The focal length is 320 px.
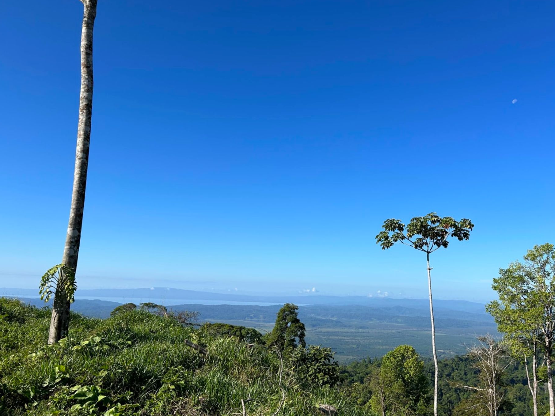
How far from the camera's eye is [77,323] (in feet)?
27.6

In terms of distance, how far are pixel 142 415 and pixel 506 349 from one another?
35.3 metres

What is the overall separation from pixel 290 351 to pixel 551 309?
63.2 feet

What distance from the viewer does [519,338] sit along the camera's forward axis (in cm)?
2473

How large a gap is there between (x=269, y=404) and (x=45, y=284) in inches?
188

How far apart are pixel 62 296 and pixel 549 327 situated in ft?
99.4

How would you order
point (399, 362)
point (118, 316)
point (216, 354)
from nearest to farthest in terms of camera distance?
point (216, 354)
point (118, 316)
point (399, 362)

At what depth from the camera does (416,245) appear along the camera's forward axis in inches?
969

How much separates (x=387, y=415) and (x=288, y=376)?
1859 millimetres

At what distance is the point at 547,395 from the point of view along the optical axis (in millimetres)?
74160

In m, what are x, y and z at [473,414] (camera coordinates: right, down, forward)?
(25.47, 26.87, 41.67)

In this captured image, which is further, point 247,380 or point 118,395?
point 247,380

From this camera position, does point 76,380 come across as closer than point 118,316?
Yes

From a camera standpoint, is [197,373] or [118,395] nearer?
[118,395]

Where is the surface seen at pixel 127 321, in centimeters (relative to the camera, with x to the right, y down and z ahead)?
(-393, 296, 846)

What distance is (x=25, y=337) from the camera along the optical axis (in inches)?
244

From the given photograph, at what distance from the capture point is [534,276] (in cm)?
2385

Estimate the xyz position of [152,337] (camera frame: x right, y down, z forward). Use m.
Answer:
(-2.73, 2.83, 7.05)

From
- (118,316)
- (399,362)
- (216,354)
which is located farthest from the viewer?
(399,362)

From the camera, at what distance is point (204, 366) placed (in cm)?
573

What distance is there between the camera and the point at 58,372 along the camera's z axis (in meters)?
4.37

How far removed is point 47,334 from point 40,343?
3.13 ft

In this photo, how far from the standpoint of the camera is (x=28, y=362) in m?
4.68
